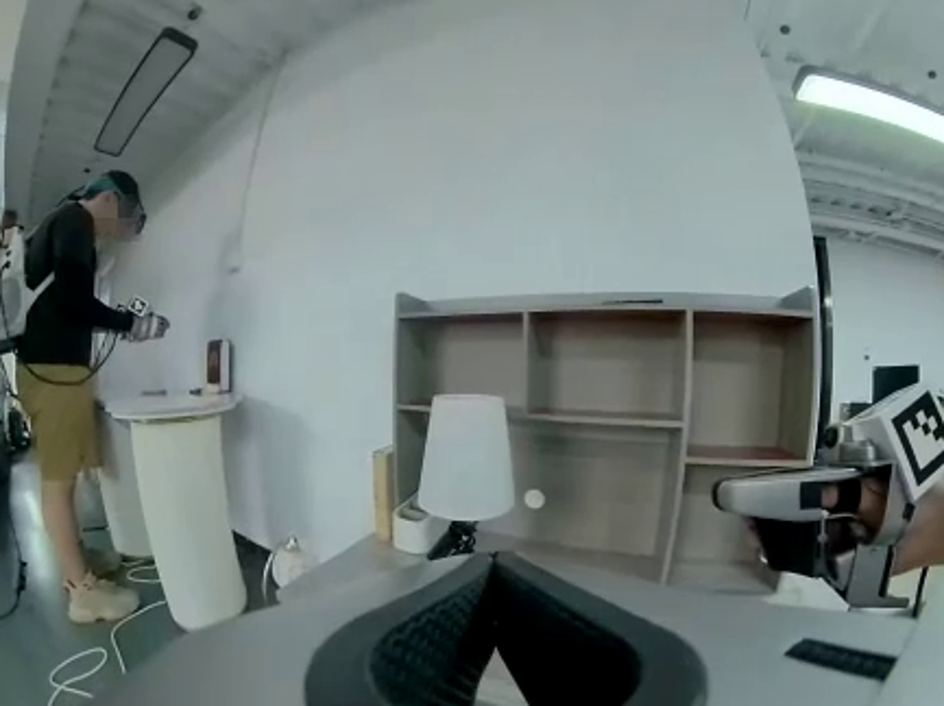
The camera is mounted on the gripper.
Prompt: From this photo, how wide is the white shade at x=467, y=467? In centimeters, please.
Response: About 13.5 cm

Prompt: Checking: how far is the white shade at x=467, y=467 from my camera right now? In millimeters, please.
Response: About 477 mm

